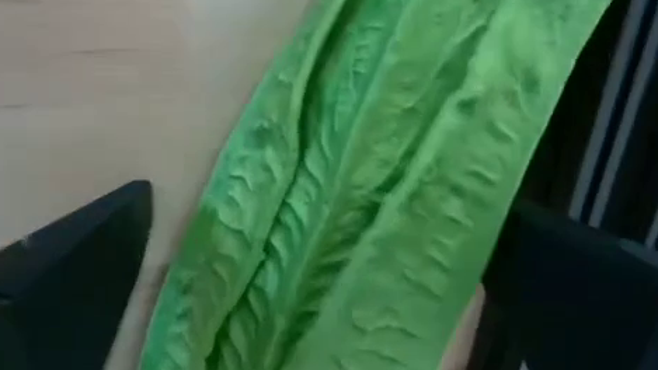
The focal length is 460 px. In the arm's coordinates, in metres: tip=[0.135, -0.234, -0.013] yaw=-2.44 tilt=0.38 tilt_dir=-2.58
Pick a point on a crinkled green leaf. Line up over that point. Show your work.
Crinkled green leaf: at (387, 160)
Spot straight below the gripper: (315, 209)
Offset right in the picture ≈ 0.011 m
Offset up in the picture ≈ 0.017 m
Picture right, in the arm's axes = (cos(yaw), sin(yaw)) = (cos(-2.44), sin(-2.44)) = (-0.764, -0.645)
Picture up, in the arm's axes = (-sin(yaw), cos(yaw)) = (0.645, -0.764)
Move = offset right · picture right + offset up · picture up = 0.011 · (-0.764, -0.645) + 0.017 · (0.645, -0.764) = (0.003, -0.020) m
Target = tip + move = (0.135, -0.234) + (0.003, -0.020) = (0.138, -0.254) m
Distance to move = √(0.003² + (-0.020)²) = 0.02022 m
Lined up before moving (within 0.02 m)? 0.02022 ≥ 0.02, so no
